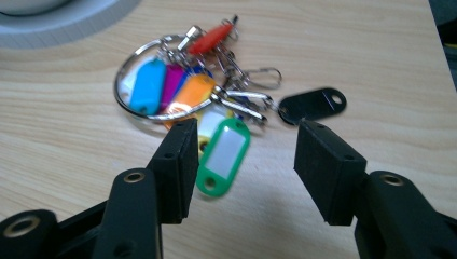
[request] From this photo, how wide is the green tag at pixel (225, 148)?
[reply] The green tag at pixel (225, 148) is roughly 2.2 cm across.
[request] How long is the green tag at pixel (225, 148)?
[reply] The actual length of the green tag at pixel (225, 148) is close to 4.7 cm.
